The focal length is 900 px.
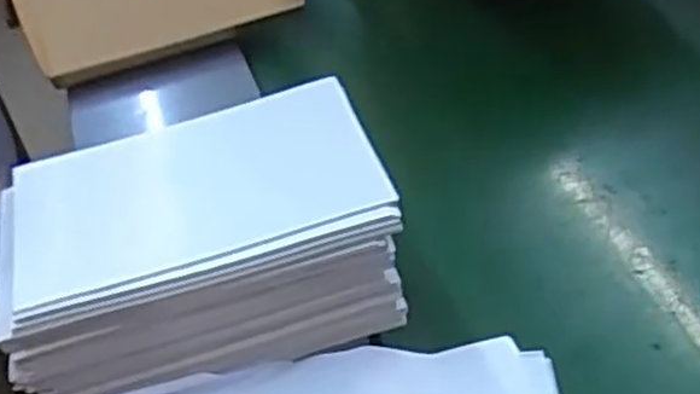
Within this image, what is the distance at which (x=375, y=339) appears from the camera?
76.9 centimetres

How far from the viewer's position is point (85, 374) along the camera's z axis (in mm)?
709

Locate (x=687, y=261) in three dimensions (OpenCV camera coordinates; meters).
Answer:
(0.328, 0.063, 0.851)

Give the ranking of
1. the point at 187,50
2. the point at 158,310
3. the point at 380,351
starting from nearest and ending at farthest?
1. the point at 158,310
2. the point at 380,351
3. the point at 187,50

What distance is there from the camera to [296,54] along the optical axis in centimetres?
131.4

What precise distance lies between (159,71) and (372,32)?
0.969 feet

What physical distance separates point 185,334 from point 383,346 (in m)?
0.170

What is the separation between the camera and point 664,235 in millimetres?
873

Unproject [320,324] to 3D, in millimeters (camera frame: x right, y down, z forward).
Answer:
(-24, 107, 745)

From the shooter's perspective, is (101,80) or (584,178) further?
(101,80)

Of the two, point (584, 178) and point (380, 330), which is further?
point (584, 178)

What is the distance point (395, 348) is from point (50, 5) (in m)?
0.738

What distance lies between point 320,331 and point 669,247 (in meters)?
0.363

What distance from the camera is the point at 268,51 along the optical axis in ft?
4.398

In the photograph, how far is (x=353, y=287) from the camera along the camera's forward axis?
2.391 ft

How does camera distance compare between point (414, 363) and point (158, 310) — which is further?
point (414, 363)

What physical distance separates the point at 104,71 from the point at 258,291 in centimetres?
60.1

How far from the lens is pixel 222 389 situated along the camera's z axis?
0.746 metres

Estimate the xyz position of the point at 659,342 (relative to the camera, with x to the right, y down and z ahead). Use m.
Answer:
(0.270, 0.127, 0.760)

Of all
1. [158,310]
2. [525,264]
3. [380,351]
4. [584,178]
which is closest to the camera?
[158,310]

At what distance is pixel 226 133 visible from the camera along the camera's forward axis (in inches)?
31.94

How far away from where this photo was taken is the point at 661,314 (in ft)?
2.580
